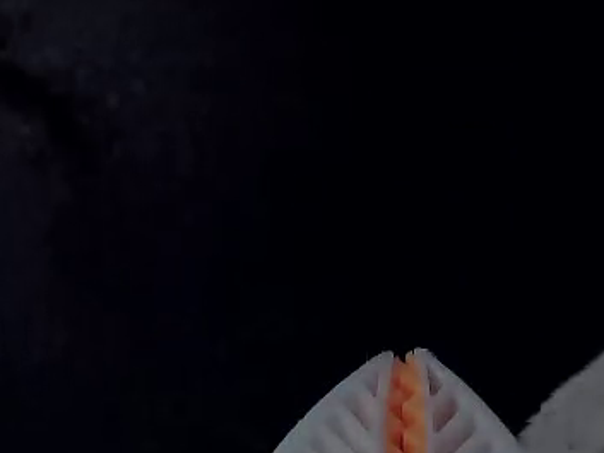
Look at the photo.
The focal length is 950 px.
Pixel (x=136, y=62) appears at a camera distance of 9.7 in.
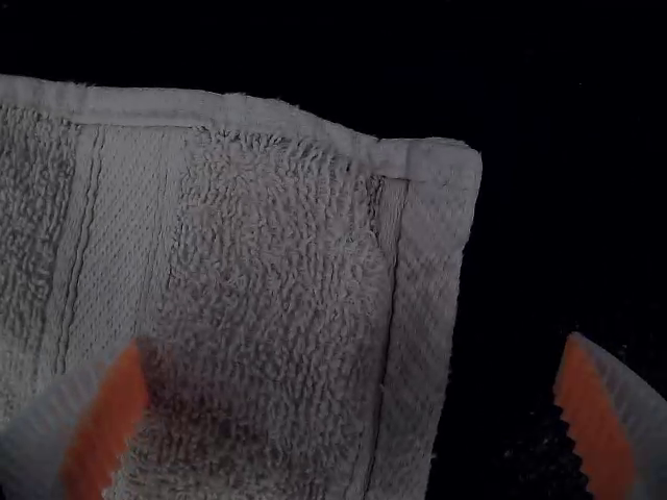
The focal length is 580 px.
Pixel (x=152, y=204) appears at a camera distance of 5.5 in.
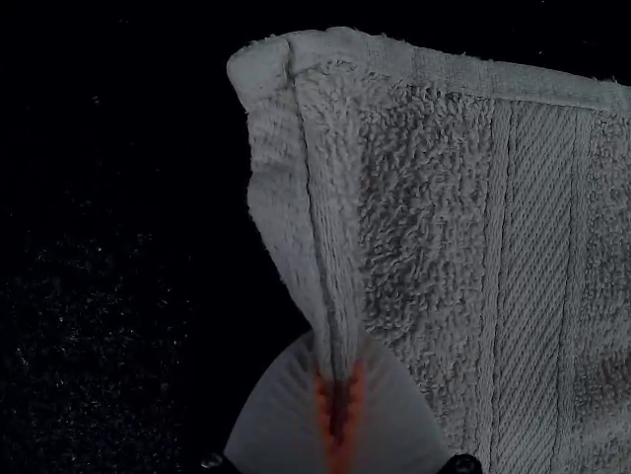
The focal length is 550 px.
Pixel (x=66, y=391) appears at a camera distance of 4.3 in.
